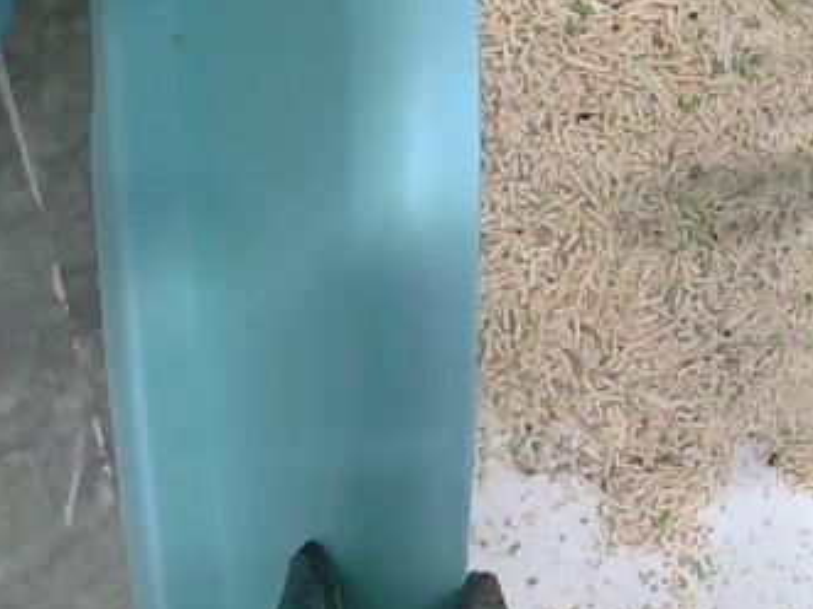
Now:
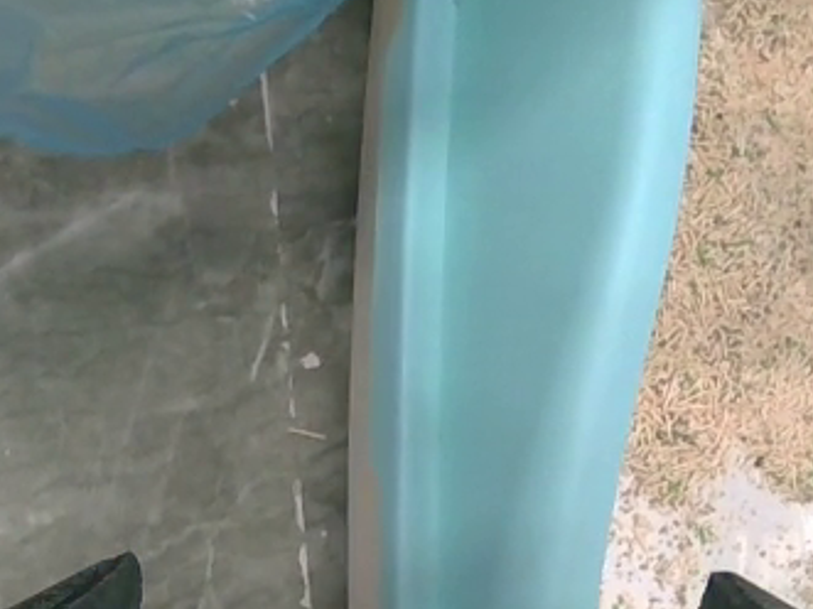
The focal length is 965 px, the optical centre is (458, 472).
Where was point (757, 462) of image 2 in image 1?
[771, 462]
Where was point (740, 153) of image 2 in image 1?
[730, 56]
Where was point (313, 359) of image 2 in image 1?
hidden
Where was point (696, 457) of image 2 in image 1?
[685, 479]
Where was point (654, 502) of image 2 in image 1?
[634, 546]
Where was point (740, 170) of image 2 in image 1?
[731, 80]
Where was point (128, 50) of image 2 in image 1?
out of view
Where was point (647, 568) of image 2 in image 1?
out of view
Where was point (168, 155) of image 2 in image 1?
out of view
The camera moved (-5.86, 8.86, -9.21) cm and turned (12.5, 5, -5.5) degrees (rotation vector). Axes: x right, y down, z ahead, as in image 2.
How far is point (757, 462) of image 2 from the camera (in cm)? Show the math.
Same point in image 1: (771, 462)
Lens distortion: small
Without the rotation = (771, 462) rotated by (-12.5, -5, 5.5) degrees = (676, 699)
Parallax in y = 699 - 462 = 237 px
Pixels from centre = 699 - 472 = 227 px
Depth = (focal length · move down - pixels from centre · move ahead) / parallax = (965 · 8.86 - 227 · (-9.21)) / 237 = (8549.9 - (-2090.67)) / 237 = 10640.57 / 237 = 44.9 cm
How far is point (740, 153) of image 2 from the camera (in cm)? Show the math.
Same point in image 1: (730, 56)
Lens distortion: small
Without the rotation = (730, 56) rotated by (-12.5, -5, 5.5) degrees = (653, 314)
Parallax in y = 314 - 153 = 161 px
Pixels from centre = 314 - 472 = -158 px
Depth = (focal length · move down - pixels from centre · move ahead) / parallax = (965 · 8.86 - (-158) · (-9.21)) / 161 = (8549.9 - 1455.18) / 161 = 7094.72 / 161 = 44.1 cm
